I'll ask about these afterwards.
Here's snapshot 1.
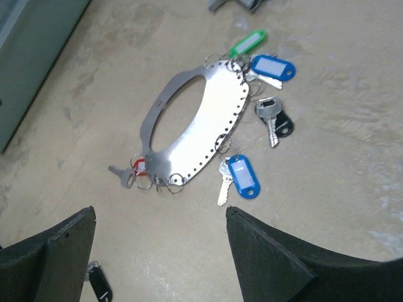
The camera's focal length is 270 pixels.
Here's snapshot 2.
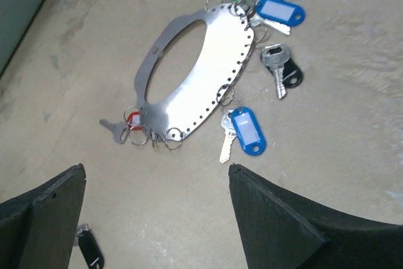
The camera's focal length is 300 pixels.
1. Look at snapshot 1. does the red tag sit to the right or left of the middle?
left
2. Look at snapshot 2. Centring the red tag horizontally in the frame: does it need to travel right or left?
right
